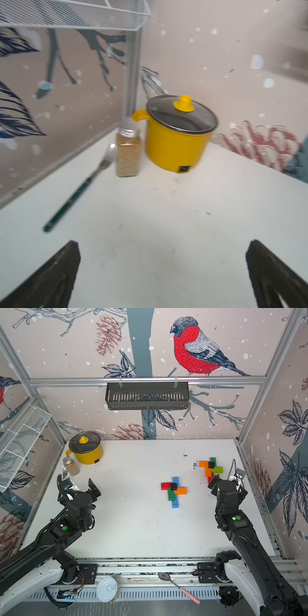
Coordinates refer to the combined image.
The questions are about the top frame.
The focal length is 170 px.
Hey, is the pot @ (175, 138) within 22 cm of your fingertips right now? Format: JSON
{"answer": false}

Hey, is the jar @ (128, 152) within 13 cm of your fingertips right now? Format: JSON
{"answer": false}

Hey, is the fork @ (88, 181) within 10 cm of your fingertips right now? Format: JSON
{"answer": false}

